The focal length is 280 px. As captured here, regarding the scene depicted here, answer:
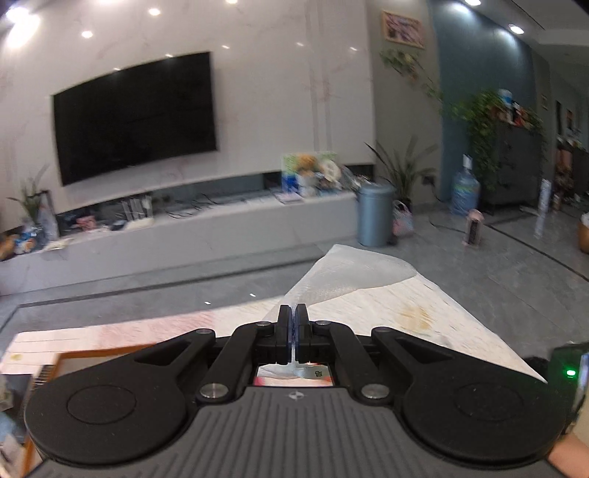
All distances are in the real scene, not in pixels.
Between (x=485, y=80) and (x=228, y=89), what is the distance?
258.5cm

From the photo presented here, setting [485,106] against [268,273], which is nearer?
[268,273]

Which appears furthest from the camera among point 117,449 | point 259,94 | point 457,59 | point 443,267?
point 457,59

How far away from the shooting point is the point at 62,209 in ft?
5.009

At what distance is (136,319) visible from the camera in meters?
1.210

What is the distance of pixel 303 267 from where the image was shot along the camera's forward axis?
5.321 feet

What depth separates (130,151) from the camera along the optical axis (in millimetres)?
1480

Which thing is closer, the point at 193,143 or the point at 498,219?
the point at 193,143

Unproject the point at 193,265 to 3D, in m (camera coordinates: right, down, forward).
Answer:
(-0.673, 0.129, 1.722)

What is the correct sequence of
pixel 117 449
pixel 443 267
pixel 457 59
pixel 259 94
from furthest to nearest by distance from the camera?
pixel 457 59, pixel 259 94, pixel 443 267, pixel 117 449

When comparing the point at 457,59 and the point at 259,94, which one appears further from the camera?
the point at 457,59

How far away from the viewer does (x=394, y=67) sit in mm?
1813

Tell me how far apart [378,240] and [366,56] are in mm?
1448

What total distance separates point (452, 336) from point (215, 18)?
2.164m

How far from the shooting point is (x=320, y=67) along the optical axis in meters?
1.691

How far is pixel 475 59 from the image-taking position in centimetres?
187.4

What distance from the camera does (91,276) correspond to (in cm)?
154.5

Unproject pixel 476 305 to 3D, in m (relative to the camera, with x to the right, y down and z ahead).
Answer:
(0.891, 0.291, 1.120)

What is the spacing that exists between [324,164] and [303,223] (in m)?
0.472

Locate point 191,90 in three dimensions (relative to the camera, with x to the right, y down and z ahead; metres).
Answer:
(-0.662, -0.986, 1.449)

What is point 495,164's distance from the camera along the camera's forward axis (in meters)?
2.061

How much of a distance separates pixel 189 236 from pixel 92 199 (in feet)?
2.826

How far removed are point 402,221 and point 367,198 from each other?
37.1 centimetres
